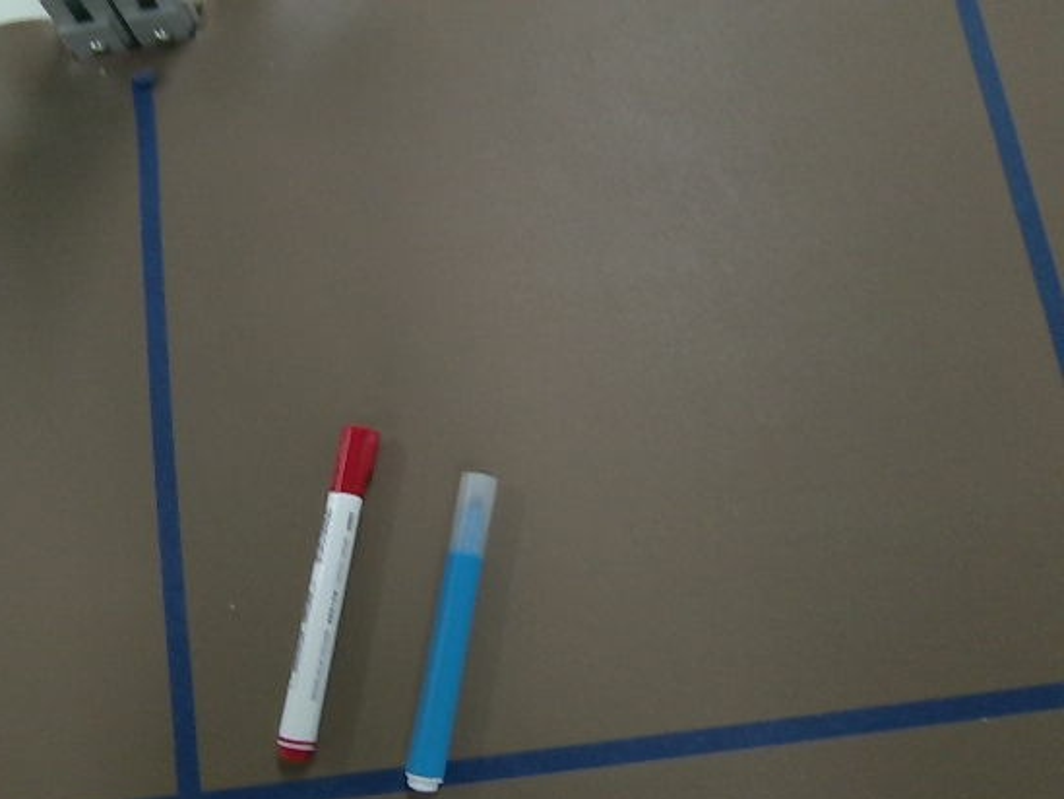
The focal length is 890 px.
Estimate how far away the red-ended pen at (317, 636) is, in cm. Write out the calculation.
True size: about 14.5 cm
Opposite edges: (292, 760), (362, 428)
Apparent size = sqrt((362 - 292)^2 + (760 - 428)^2) = 339 px
Distance = focal length * true size / apparent size = 890 * 14.5 / 339 = 38.1 cm
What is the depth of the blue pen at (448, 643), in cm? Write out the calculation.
True size: about 13.5 cm
Opposite edges: (421, 792), (481, 473)
Apparent size = sqrt((481 - 421)^2 + (792 - 473)^2) = 325 px
Distance = focal length * true size / apparent size = 890 * 13.5 / 325 = 37.0 cm
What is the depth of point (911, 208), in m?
0.412
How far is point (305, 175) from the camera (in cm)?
44.5
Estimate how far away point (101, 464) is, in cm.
41.7
